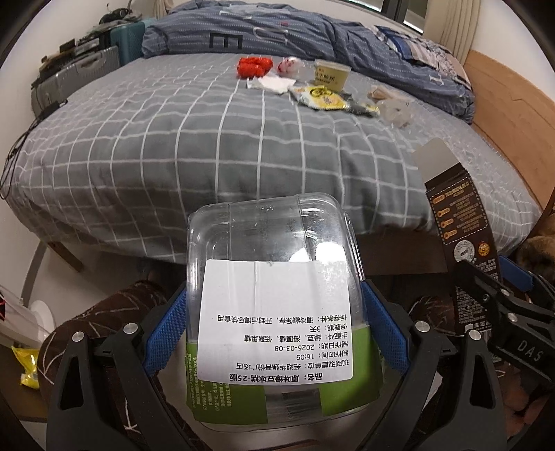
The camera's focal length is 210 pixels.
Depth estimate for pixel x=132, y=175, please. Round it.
That's 0.21 meters.
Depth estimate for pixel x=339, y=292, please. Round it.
That's 0.10 meters.
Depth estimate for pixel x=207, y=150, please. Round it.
That's 0.22 meters.
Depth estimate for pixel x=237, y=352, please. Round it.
That's 0.08 meters.
